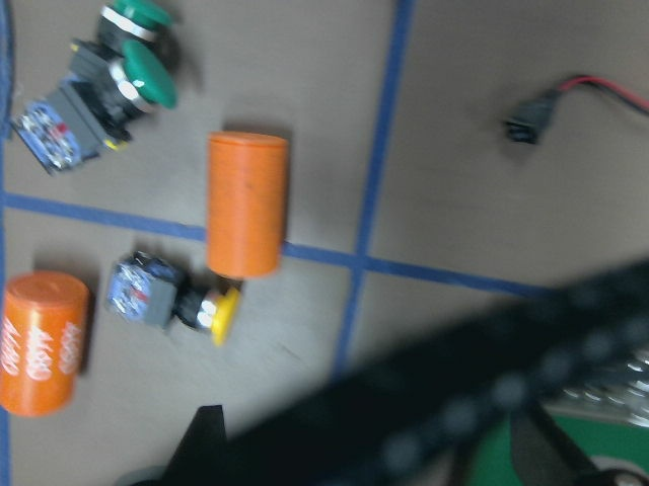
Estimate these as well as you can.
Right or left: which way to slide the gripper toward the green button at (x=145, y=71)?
left
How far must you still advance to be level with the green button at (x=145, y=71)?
10.0 cm
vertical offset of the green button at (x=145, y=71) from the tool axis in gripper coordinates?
13.8 cm up
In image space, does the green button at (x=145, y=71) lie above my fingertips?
yes
